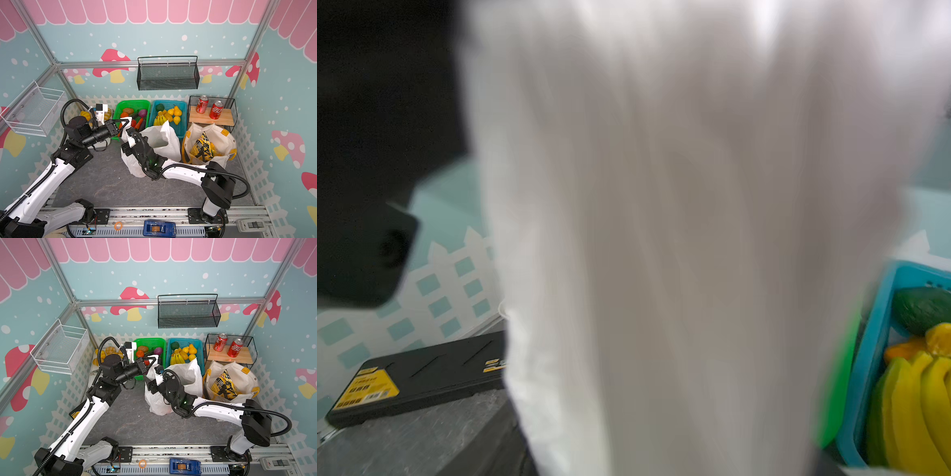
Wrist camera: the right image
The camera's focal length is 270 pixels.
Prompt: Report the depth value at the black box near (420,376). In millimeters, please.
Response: It's 421 mm away.

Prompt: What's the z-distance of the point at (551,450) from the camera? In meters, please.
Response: Maybe 0.064 m.

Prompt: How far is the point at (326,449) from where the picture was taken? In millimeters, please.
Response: Depth: 374 mm.

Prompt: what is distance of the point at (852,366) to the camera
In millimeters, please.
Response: Close to 285 mm.

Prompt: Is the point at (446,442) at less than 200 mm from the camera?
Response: No.

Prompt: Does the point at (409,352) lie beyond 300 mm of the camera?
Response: Yes.

